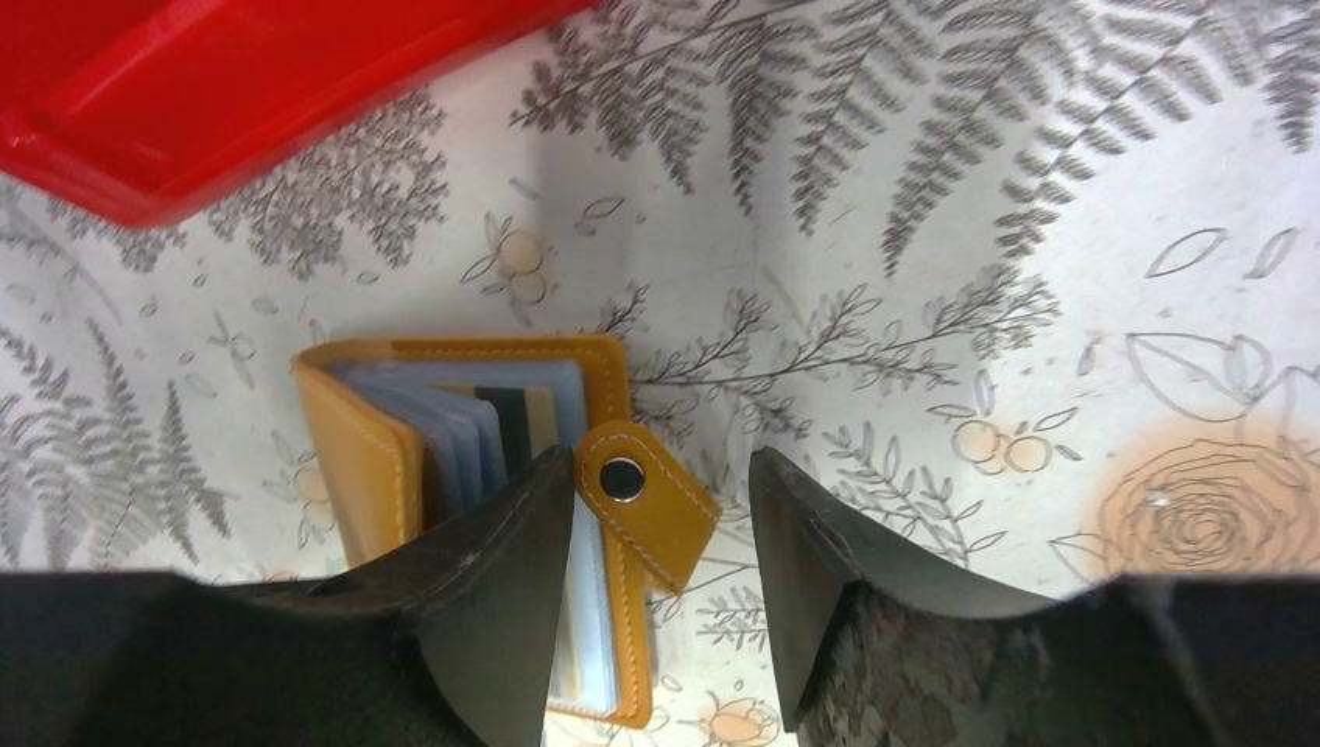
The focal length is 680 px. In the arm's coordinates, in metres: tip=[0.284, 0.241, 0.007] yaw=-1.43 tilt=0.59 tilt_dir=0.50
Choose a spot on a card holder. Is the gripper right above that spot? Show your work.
Card holder: at (433, 411)
Going straight down, the gripper lands at: (662, 464)
Error right in the image ≈ -0.045 m
Error up in the image ≈ 0.016 m
Image right, in the arm's axes = (cos(yaw), sin(yaw)) = (cos(-1.43), sin(-1.43)) = (0.140, -0.990)
Image up, in the arm's axes = (-sin(yaw), cos(yaw)) = (0.990, 0.140)
Move = error right × image right + error up × image up = -0.045 × (0.140, -0.990) + 0.016 × (0.990, 0.140) = (0.010, 0.047) m
Goal = tip + move = (0.284, 0.241) + (0.010, 0.047) = (0.294, 0.288) m
Length of the move = √(0.010² + 0.047²) = 0.048 m
Lined up (within 0.02 m)? 0.048 ≥ 0.02, so no
